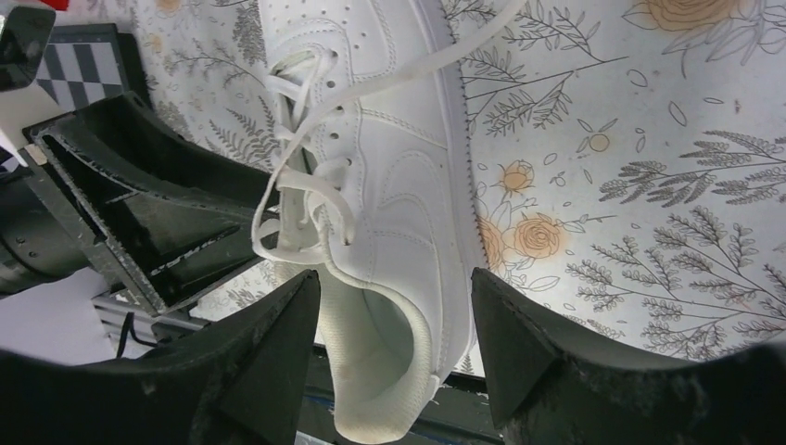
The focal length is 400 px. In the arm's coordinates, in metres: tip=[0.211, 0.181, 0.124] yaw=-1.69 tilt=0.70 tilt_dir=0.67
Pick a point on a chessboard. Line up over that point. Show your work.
Chessboard: at (91, 65)
Going straight down, the gripper lands at: (498, 190)
Error right in the picture ≈ -0.404 m
Error up in the picture ≈ 0.075 m
Picture right, in the arm's axes = (cos(yaw), sin(yaw)) = (cos(-1.69), sin(-1.69)) = (-0.119, -0.993)
Picture up, in the arm's axes = (-sin(yaw), cos(yaw)) = (0.993, -0.119)
Move = error right * picture right + error up * picture up = -0.404 * (-0.119, -0.993) + 0.075 * (0.993, -0.119) = (0.123, 0.392) m
Goal = tip + move = (0.211, 0.181) + (0.123, 0.392) = (0.334, 0.573) m
Distance to move = sqrt(0.123^2 + 0.392^2) = 0.411 m
Lined up to begin with (within 0.02 m)? 0.411 >= 0.02, so no
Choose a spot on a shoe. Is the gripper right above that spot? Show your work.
Shoe: at (374, 226)
Going straight down, the gripper lands at: (498, 190)
Error right in the picture ≈ -0.029 m
Error up in the picture ≈ 0.004 m
Picture right, in the arm's axes = (cos(yaw), sin(yaw)) = (cos(-1.69), sin(-1.69)) = (-0.119, -0.993)
Picture up, in the arm's axes = (-sin(yaw), cos(yaw)) = (0.993, -0.119)
Move = error right * picture right + error up * picture up = -0.029 * (-0.119, -0.993) + 0.004 * (0.993, -0.119) = (0.007, 0.028) m
Goal = tip + move = (0.211, 0.181) + (0.007, 0.028) = (0.218, 0.209) m
Distance to move = sqrt(0.007^2 + 0.028^2) = 0.029 m
Lined up (within 0.02 m)? 0.029 >= 0.02, so no
